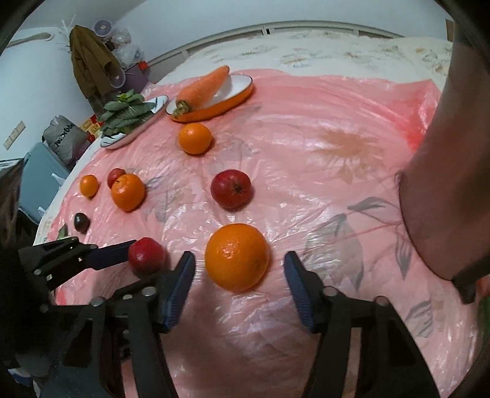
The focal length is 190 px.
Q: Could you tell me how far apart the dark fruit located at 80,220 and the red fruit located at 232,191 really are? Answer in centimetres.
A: 22.5 cm.
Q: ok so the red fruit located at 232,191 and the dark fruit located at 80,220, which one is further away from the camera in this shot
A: The dark fruit.
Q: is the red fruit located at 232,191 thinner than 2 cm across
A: No.
